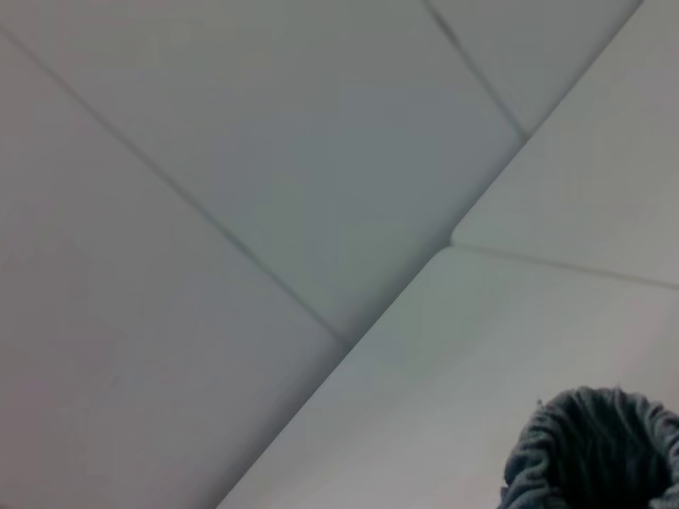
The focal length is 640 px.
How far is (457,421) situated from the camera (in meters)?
0.604

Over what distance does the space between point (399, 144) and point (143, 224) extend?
1.069 ft

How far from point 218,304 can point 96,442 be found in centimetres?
20.3

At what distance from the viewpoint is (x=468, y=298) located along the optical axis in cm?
72.8

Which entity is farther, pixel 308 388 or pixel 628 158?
pixel 308 388

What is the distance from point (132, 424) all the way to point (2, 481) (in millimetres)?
142

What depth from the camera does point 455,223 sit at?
2.849 feet

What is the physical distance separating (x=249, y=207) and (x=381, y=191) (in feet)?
0.562

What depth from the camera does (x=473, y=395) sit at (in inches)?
24.17

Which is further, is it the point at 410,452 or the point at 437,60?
the point at 437,60

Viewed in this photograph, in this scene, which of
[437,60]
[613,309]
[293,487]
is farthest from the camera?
[437,60]

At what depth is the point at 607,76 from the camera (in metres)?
0.853

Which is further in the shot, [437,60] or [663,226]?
[437,60]

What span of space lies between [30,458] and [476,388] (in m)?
0.487

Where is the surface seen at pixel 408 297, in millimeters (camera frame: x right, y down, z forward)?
(80, 53, 814)

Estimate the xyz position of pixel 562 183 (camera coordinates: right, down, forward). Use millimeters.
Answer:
(254, -85, 757)

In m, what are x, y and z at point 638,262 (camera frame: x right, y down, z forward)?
(0.265, 0.006, 0.589)

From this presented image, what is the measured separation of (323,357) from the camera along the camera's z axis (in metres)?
0.830

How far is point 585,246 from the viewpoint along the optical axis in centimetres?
65.3

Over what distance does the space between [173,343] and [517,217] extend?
432mm

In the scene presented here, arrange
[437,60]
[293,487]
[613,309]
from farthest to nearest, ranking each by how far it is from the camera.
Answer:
[437,60] > [293,487] > [613,309]

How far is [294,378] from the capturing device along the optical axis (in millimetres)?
818

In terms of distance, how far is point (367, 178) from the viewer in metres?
0.806
